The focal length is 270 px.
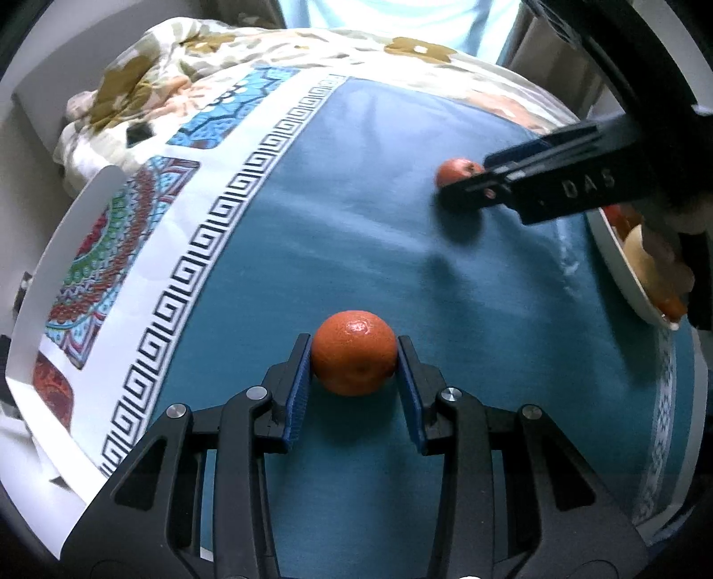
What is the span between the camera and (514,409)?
11.7cm

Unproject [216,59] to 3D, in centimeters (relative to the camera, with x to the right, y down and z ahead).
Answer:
(-47.9, -74.0, 64.5)

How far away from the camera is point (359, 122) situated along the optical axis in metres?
0.216

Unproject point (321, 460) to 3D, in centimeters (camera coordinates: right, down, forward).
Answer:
(-1.5, 8.7, 10.4)

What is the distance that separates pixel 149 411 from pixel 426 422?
5.49 inches

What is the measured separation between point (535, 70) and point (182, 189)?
4.950 ft

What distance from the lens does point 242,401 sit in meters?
0.071

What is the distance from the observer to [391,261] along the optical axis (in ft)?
0.505

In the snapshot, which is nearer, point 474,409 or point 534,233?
point 474,409

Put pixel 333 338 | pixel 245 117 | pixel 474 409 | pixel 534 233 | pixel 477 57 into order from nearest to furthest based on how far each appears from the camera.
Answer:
pixel 474 409
pixel 333 338
pixel 534 233
pixel 245 117
pixel 477 57

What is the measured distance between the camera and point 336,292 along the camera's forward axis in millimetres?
143

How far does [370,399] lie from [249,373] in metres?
0.060

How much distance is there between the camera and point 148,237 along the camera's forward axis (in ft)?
0.492

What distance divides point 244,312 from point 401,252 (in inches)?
3.68

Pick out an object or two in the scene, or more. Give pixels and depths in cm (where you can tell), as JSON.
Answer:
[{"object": "teal cloth", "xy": [357, 223], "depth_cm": 16.4}, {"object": "white plate", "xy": [633, 285]}]

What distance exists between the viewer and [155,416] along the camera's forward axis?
0.102 m

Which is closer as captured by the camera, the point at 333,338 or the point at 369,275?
the point at 333,338

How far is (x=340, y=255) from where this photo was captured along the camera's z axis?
154 millimetres
